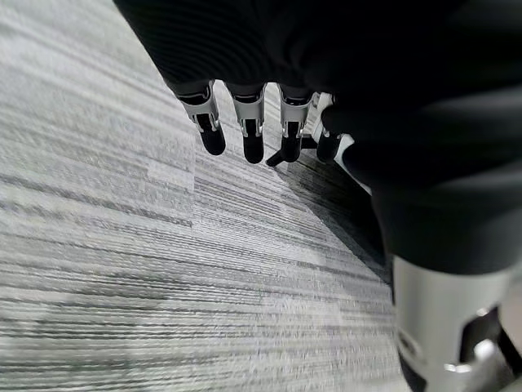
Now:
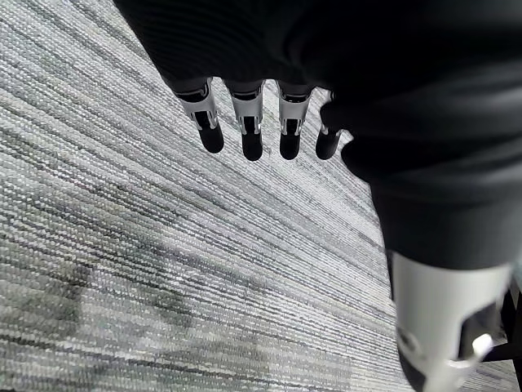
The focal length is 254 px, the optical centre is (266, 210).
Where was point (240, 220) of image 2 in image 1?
[172, 301]
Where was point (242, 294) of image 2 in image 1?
[189, 372]
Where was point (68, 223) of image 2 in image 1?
[2, 374]
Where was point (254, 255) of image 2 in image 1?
[194, 329]
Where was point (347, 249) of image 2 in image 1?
[288, 283]
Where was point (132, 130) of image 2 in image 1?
[45, 263]
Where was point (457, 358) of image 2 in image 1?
on the gripper
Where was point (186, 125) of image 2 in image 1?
[99, 236]
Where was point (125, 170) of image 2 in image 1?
[44, 304]
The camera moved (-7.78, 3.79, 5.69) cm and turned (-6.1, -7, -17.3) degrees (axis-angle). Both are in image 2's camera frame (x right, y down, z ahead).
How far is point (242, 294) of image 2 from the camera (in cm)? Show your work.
Same point in image 1: (189, 372)
Lens distortion: small
Without the rotation = (189, 372) rotated by (6.1, 7, 17.3) degrees = (188, 309)
Parallax in x = 188 - 242 = -54 px
Pixels from centre = 188 - 266 = -78 px
Depth = (focal length * move right - pixels from centre * move ahead) / parallax = (254 * (-7.78) - (-78) * 5.69) / (-54) = (-1976.12 - (-443.82)) / (-54) = -1532.3 / (-54) = 28.4 cm
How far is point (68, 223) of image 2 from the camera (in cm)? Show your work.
Same point in image 1: (2, 374)
Lens distortion: too large to triangulate
Depth ≈ 20.2 cm
